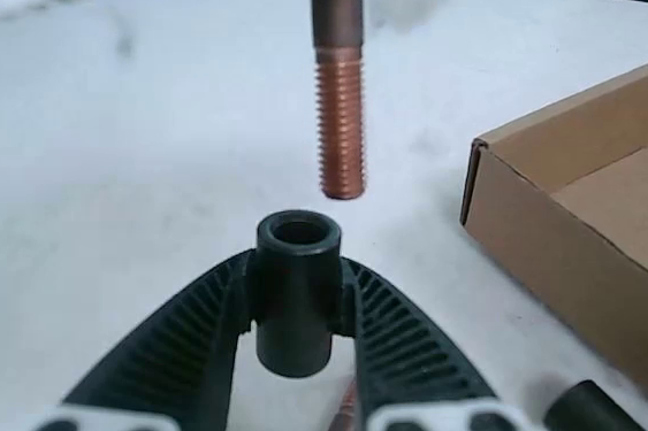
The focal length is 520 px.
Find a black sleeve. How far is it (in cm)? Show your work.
Position in the image: (298, 292)
Endpoints: (296, 210), (296, 377)
Size in the image = 377 - 210 = 167 px
True size: about 4.1 cm
Depth = focal length * true size / size in the image = 520 * 4.1 / 167 = 12.8 cm
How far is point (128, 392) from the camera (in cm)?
8.5
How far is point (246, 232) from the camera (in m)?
0.217
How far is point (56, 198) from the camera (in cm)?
24.2
